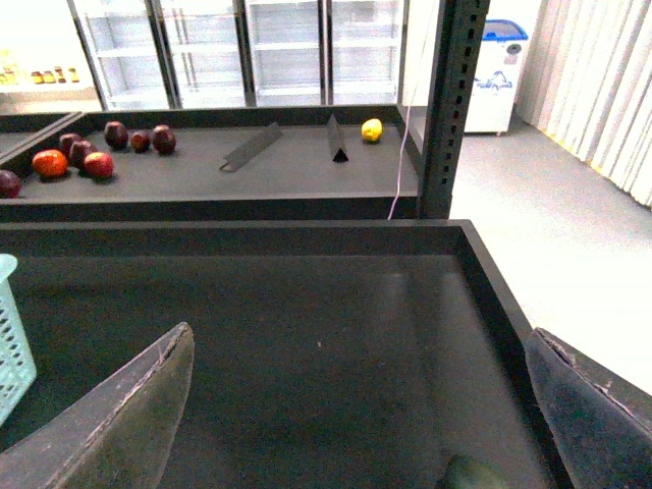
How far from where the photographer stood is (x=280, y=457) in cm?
48.2

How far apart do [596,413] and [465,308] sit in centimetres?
64.9

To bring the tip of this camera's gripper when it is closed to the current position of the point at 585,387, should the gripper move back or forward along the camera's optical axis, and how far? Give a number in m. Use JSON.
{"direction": "back", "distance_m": 0.021}

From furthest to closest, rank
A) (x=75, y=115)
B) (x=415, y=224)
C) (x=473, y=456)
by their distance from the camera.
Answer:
1. (x=75, y=115)
2. (x=415, y=224)
3. (x=473, y=456)

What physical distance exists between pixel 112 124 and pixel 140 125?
7.21 inches

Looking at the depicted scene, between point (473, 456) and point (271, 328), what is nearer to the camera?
point (473, 456)

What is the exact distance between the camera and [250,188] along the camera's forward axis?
1094 millimetres

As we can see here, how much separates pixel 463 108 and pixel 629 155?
2416mm

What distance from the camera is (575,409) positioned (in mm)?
82

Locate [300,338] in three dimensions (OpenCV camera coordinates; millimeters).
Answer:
(-42, 141, 641)

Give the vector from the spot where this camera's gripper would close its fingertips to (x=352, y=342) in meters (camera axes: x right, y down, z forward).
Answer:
(0.034, 0.124, 0.534)

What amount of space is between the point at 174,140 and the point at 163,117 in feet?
0.82

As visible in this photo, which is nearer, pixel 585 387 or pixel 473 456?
pixel 585 387

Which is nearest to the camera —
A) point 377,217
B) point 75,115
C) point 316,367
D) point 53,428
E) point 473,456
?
point 53,428

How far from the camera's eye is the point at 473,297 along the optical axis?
706 millimetres

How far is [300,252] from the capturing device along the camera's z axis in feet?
2.71

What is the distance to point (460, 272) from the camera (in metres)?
0.77

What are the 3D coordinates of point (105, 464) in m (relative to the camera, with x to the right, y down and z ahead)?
(-0.036, 0.035, 0.066)

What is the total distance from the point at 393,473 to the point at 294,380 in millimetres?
181

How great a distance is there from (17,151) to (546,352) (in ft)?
4.87

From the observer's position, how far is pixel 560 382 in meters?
0.09

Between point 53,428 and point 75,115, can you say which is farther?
point 75,115

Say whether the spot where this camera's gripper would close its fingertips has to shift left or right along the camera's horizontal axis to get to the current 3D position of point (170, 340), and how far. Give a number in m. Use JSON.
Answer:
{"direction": "left", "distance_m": 0.042}

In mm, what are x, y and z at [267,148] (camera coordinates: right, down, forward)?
(-195, -334, 1343)

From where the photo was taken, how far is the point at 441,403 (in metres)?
0.54

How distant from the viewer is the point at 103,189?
1098 mm

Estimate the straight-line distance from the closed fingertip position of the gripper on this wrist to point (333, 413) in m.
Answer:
0.47
